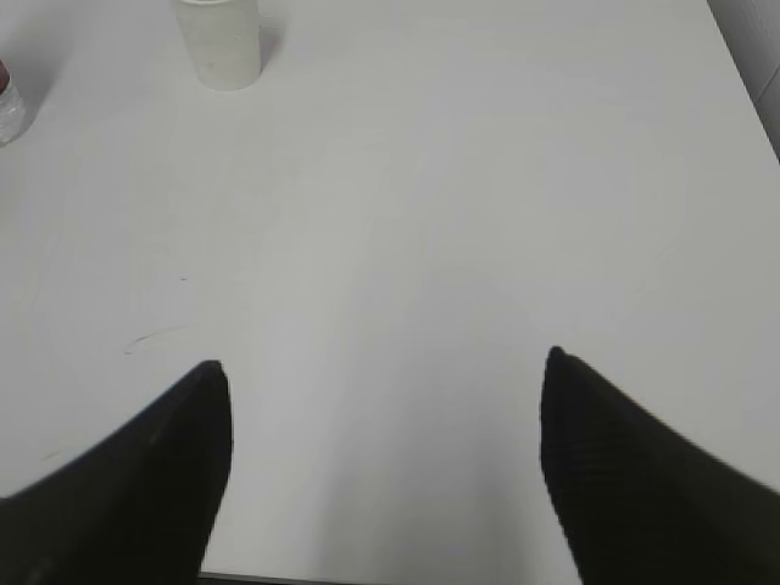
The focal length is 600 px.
Give the distance from the end effector fingertips to the bottle seen at 12,106. (Unit: centimetres) Answer in JSON.

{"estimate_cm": 44.7}

